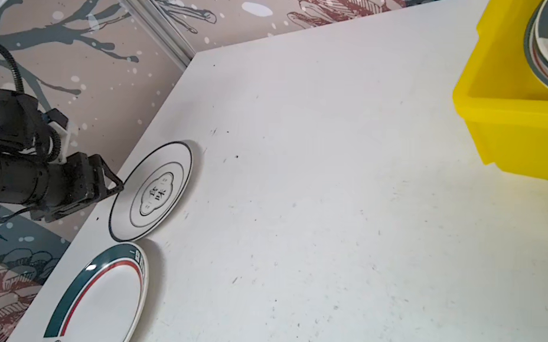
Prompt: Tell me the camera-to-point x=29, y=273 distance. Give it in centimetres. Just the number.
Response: 76.7

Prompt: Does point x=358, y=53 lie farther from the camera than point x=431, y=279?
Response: yep

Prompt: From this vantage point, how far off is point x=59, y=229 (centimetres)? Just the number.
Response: 79.8

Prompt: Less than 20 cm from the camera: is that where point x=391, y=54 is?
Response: nope

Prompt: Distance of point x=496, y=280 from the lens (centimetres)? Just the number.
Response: 30.7

